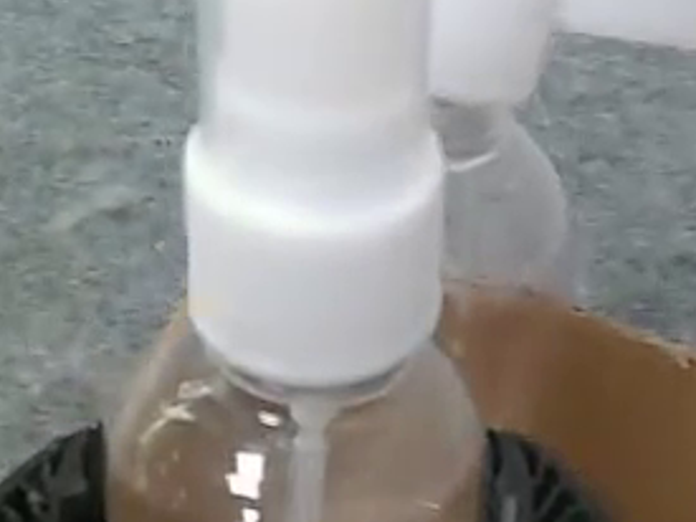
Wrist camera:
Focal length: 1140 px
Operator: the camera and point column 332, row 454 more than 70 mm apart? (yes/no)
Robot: Yes.
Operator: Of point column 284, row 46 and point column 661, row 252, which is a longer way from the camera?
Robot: Point column 661, row 252.
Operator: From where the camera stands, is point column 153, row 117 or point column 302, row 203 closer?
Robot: Point column 302, row 203.
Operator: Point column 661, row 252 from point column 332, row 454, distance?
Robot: Roughly 284 mm.
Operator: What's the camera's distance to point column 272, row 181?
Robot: Roughly 97 mm.
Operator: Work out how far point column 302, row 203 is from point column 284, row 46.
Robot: Roughly 14 mm.
